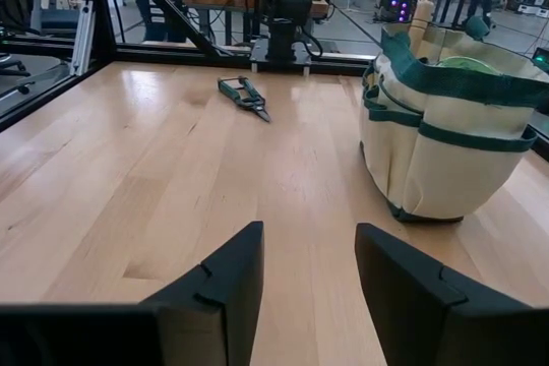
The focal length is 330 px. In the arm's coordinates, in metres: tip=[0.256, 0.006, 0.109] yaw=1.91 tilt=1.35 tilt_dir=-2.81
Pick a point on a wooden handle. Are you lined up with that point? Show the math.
Wooden handle: pixel (422, 16)
Where the gripper would land if it went straight down: below the picture
Error right in the picture: about 0.123 m
Error up in the picture: about 0.280 m
Picture right, in the arm's axes = (cos(yaw), sin(yaw)) = (cos(1.91), sin(1.91)) = (-0.333, 0.943)
Picture up, in the arm's axes = (-sin(yaw), cos(yaw)) = (-0.943, -0.333)
Move = error right * picture right + error up * picture up = 0.123 * (-0.333, 0.943) + 0.280 * (-0.943, -0.333) = (-0.305, 0.023) m
New position = tip + move = (0.256, 0.006) + (-0.305, 0.023) = (-0.049, 0.029) m
Distance to move = sqrt((-0.305)^2 + 0.023^2) = 0.306 m
Lined up (within 0.02 m)? 0.306 >= 0.02, so no
